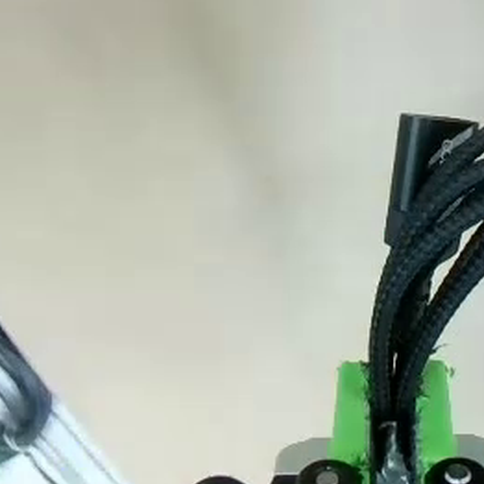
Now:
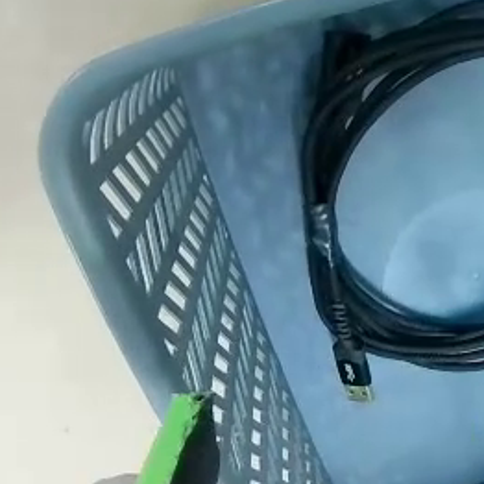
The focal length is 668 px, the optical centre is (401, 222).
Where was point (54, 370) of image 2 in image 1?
hidden
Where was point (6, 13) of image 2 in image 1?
hidden
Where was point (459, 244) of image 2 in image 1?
out of view
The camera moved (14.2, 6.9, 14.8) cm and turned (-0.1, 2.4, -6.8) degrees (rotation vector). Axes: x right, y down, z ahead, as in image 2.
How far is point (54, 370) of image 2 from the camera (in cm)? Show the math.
Match in image 1: hidden, so can't triangulate
Estimated depth ≈ 29.0 cm
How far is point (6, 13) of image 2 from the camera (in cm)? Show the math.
Match in image 1: hidden, so can't triangulate
Estimated depth ≈ 22.0 cm
